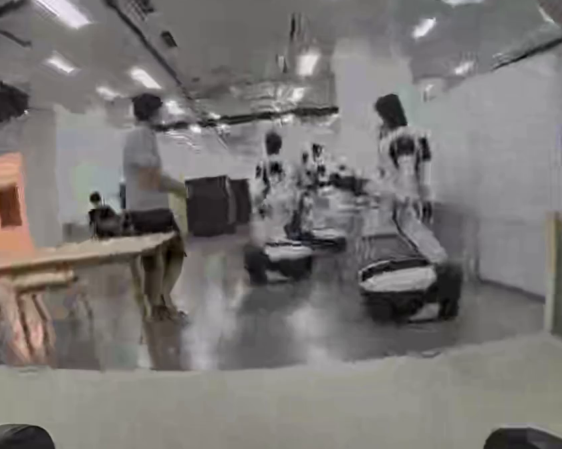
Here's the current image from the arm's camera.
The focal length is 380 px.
Which one is deeper in the image, point (283, 218) or point (286, 79)? -> Point (286, 79)
Let me know the depth of point (49, 327). -> Roughly 2.88 m
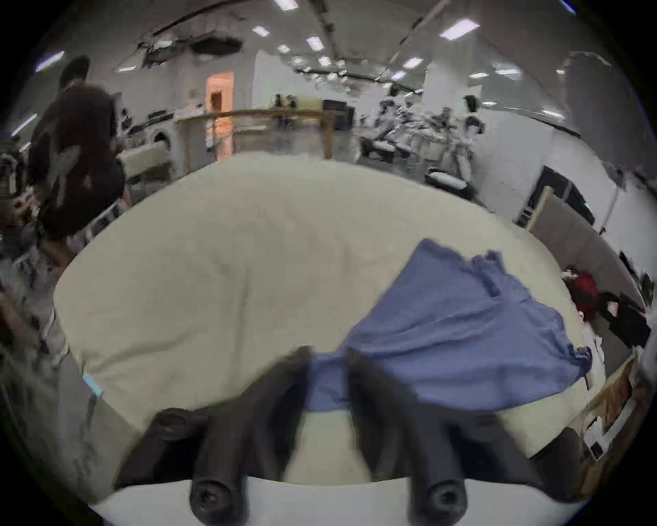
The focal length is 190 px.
Which one is deeper in the image, point (445, 362) or point (475, 222)? -> Point (475, 222)
Let me know the depth of point (337, 336). -> Roughly 0.23 m
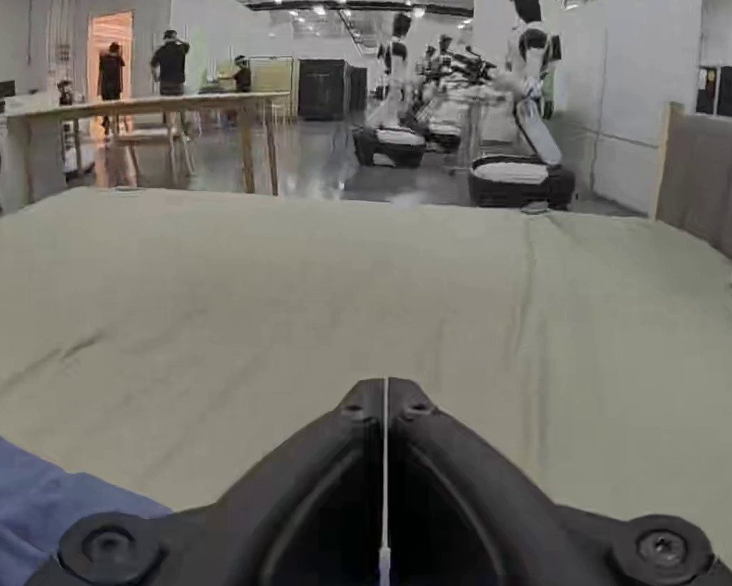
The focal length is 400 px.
Which one is deeper in the image, point (163, 449) or point (147, 58)? -> Point (147, 58)
Let me know the depth of point (283, 214). -> Roughly 0.98 m
